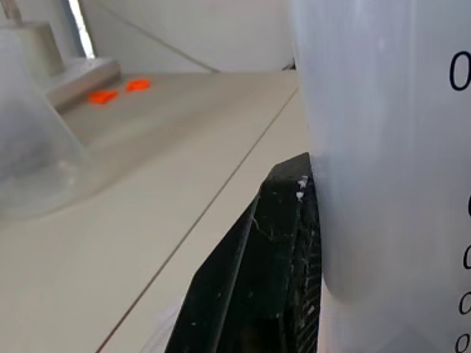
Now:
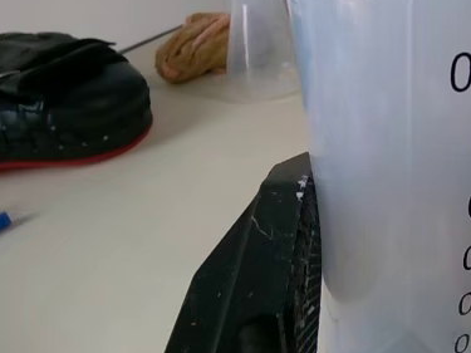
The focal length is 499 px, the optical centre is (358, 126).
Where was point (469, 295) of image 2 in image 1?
on the gripper
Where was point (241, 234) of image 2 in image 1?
on the gripper
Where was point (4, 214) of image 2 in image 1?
out of view
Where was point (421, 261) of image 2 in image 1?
moved
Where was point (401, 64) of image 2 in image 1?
moved
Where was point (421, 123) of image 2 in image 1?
moved
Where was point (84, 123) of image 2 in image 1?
out of view
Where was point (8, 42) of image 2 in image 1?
out of view
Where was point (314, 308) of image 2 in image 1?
on the gripper
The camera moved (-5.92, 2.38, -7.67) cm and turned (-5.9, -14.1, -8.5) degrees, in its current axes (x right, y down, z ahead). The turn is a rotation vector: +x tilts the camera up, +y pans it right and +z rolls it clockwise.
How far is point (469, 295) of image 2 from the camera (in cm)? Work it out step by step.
In image 1: it moves with the camera, so can't triangulate
Depth by eye ≈ 8.3 cm
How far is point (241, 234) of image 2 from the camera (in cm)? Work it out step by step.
In image 1: it moves with the camera, so can't triangulate
Depth by eye ≈ 7.0 cm
